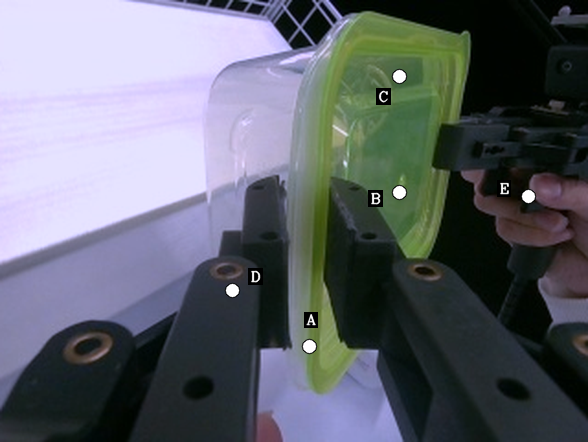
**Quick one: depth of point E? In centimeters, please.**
23.7 cm

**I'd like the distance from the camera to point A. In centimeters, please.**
11.9 cm

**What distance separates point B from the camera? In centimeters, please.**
22.1 cm

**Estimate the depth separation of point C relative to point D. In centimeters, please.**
12.1 cm

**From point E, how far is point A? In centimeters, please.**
18.4 cm

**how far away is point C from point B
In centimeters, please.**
6.1 cm

